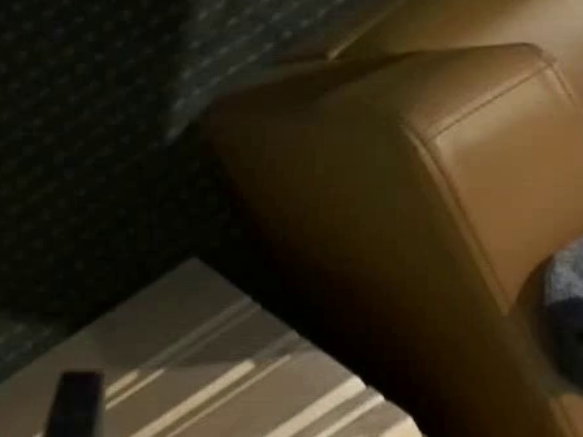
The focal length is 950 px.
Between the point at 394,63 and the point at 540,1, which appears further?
the point at 540,1

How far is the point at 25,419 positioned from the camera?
972 millimetres

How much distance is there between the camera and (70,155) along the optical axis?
3.919ft

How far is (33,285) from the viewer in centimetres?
120.1

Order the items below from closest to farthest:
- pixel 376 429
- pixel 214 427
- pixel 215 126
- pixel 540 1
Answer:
pixel 376 429 < pixel 214 427 < pixel 540 1 < pixel 215 126

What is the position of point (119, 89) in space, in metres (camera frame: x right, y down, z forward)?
(-0.218, -0.162, 1.202)

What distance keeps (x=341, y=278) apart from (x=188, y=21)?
1.530 feet

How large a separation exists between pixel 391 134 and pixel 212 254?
0.685m

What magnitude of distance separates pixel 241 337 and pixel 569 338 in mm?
325

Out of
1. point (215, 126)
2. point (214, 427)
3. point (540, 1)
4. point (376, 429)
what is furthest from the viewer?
point (215, 126)

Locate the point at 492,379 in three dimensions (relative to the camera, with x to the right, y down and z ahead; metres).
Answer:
(0.137, 0.112, 0.668)

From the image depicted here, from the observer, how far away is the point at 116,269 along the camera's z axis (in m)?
1.229

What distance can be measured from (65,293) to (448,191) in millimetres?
750

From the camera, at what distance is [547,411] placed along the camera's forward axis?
61.9 centimetres

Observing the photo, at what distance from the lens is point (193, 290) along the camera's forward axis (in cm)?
104.7

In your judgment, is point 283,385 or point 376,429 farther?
point 283,385

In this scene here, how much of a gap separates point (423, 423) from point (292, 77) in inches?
13.99

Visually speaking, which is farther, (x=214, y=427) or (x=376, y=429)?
(x=214, y=427)

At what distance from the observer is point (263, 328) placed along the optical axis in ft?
2.667

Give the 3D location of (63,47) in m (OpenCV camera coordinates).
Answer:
(-0.282, -0.210, 1.177)

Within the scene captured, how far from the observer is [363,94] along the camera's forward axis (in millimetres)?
679

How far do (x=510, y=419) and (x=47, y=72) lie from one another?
74.6 cm

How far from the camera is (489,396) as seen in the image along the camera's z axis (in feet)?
2.257
